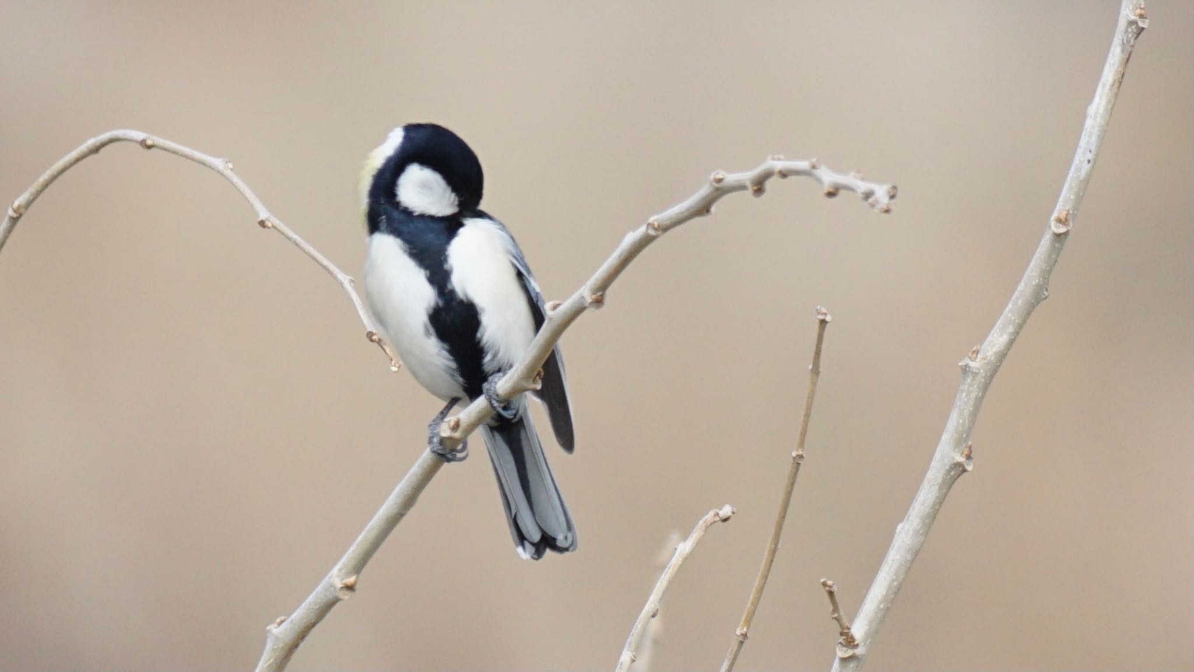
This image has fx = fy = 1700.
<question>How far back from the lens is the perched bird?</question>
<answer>47.0 centimeters</answer>
